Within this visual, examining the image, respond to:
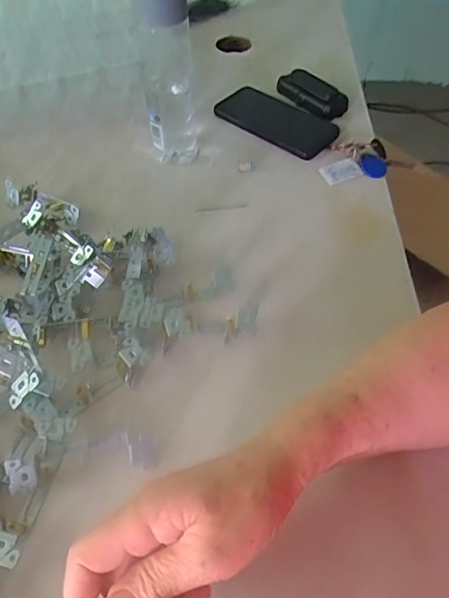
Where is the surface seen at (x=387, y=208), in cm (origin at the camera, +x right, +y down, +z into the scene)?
(18.9, -10.5, 54.3)

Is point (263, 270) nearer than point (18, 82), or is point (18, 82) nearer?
point (263, 270)

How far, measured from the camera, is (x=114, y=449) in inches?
14.39

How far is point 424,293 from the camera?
3.014 feet

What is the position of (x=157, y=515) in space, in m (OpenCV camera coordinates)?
(-0.036, 0.118, 0.250)

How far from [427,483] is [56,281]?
36.6cm

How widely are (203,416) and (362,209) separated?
316mm

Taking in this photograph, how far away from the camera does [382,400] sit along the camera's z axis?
0.315 m

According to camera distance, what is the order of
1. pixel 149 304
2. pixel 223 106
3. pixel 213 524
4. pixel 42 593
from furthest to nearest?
pixel 223 106
pixel 149 304
pixel 42 593
pixel 213 524

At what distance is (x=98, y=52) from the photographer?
0.673m

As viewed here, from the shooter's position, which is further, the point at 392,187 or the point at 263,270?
the point at 392,187

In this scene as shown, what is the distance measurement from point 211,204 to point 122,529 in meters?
0.374

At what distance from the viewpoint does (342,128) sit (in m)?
0.625

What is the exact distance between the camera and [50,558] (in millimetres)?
329

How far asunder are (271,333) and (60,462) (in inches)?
8.28

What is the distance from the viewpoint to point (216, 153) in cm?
60.1

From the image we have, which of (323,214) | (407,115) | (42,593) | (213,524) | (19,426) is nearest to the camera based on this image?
(213,524)

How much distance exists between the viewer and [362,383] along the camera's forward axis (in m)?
0.318

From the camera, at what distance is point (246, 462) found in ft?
0.895

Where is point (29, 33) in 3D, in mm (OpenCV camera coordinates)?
(-286, -390, 689)

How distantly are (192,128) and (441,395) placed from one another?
43.4 cm

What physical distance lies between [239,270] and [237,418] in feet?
0.503
